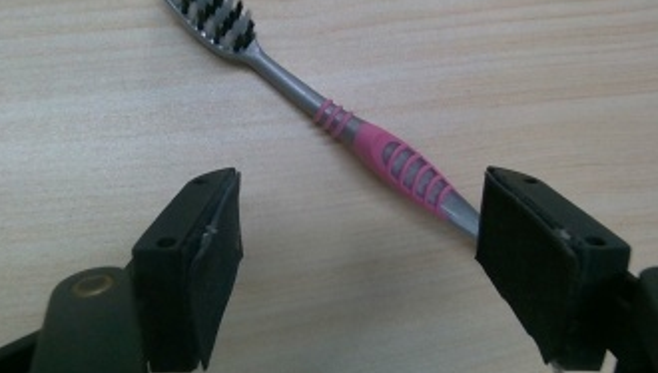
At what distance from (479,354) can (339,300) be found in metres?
0.052

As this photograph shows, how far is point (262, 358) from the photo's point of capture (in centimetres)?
12.5

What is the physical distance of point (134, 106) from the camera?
118 millimetres

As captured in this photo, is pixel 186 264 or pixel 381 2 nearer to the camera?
pixel 186 264

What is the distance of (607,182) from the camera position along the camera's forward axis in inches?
6.53

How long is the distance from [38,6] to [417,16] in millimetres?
115

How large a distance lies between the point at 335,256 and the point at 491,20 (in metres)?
0.101

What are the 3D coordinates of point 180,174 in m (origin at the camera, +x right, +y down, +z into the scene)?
(-0.042, -0.003, 0.121)

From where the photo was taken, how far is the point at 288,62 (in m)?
0.132

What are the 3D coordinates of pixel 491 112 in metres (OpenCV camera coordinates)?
(0.057, -0.026, 0.152)

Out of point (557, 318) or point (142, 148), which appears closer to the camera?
point (557, 318)

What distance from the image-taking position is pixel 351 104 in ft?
0.450

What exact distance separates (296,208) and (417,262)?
44 millimetres

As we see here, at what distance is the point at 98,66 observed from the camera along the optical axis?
116 millimetres

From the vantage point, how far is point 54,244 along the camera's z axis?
0.363 feet

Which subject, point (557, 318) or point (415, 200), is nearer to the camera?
point (557, 318)

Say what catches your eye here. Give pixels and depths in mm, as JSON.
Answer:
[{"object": "toothbrush", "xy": [395, 160], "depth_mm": 131}]

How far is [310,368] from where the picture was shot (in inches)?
5.06
